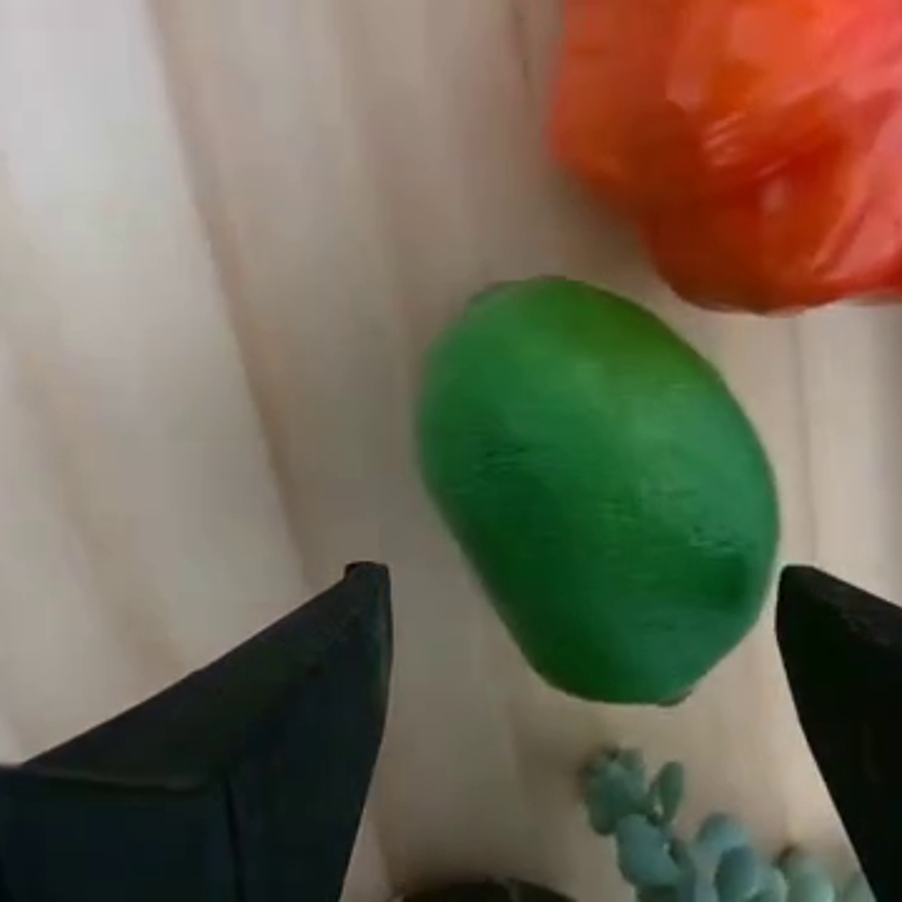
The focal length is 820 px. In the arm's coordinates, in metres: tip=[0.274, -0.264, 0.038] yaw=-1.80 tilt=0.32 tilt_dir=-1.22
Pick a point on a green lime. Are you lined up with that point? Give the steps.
Green lime: at (597, 489)
Spot straight below the gripper: (599, 594)
Error right in the picture ≈ -0.001 m
Error up in the picture ≈ 0.015 m
Picture right, in the arm's axes = (cos(yaw), sin(yaw)) = (cos(-1.80), sin(-1.80)) = (-0.227, -0.974)
Picture up, in the arm's axes = (-sin(yaw), cos(yaw)) = (0.974, -0.227)
Move = error right × picture right + error up × picture up = -0.001 × (-0.227, -0.974) + 0.015 × (0.974, -0.227) = (0.015, -0.002) m
New position = tip + move = (0.274, -0.264) + (0.015, -0.002) = (0.289, -0.266) m
Distance to move = √(0.015² + (-0.002)²) = 0.015 m
Lined up (within 0.02 m)? 0.015 < 0.02, so yes
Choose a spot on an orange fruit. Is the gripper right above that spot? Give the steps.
Orange fruit: at (855, 126)
Spot straight below the gripper: (599, 594)
Error right in the picture ≈ 0.022 m
Error up in the picture ≈ 0.057 m
Picture right, in the arm's axes = (cos(yaw), sin(yaw)) = (cos(-1.80), sin(-1.80)) = (-0.227, -0.974)
Picture up, in the arm's axes = (-sin(yaw), cos(yaw)) = (0.974, -0.227)
Move = error right × picture right + error up × picture up = 0.022 × (-0.227, -0.974) + 0.057 × (0.974, -0.227) = (0.051, -0.034) m
New position = tip + move = (0.274, -0.264) + (0.051, -0.034) = (0.325, -0.298) m
Distance to move = √(0.051² + (-0.034)²) = 0.061 m
Lined up (within 0.02 m)? 0.061 ≥ 0.02, so no
